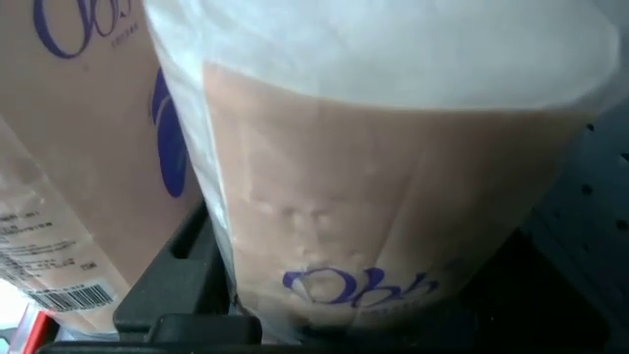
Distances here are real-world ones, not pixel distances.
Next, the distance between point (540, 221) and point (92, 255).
~24.8 cm
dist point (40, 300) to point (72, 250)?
~4.4 cm
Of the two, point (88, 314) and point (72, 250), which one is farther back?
point (88, 314)
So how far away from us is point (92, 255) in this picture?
~11.1 cm
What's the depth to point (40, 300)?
~12.8 cm
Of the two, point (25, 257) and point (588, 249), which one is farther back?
point (588, 249)
